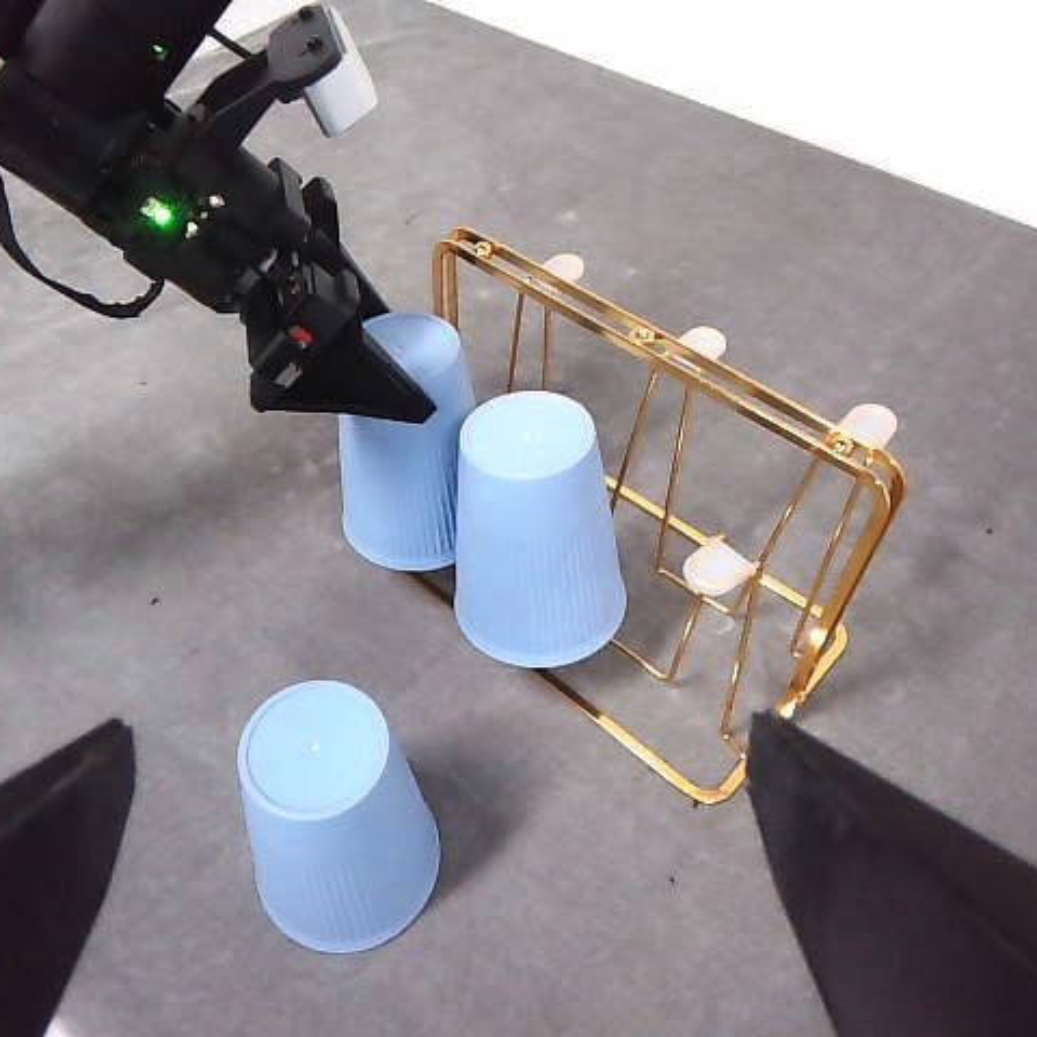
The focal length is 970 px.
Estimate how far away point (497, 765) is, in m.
0.466
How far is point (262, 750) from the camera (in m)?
0.318
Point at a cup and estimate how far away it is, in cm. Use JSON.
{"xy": [541, 588], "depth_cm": 41.8}
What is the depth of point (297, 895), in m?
0.367
